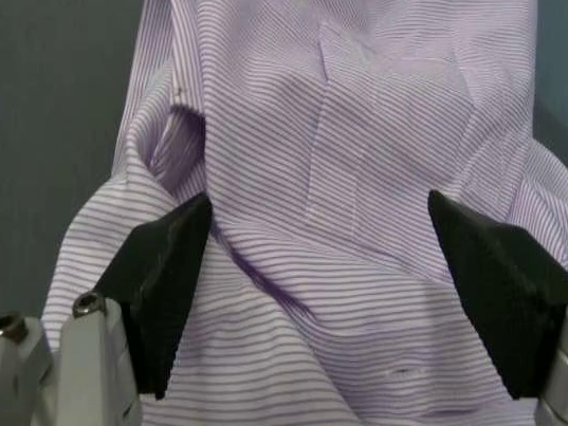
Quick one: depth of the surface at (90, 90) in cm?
approx. 23.4 centimeters
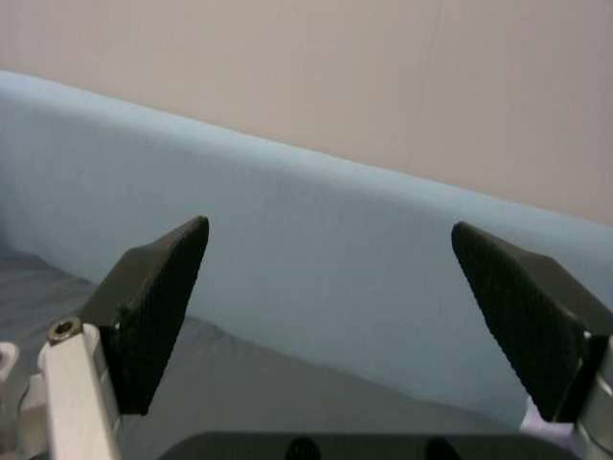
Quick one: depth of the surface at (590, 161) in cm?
approx. 69.5 centimeters
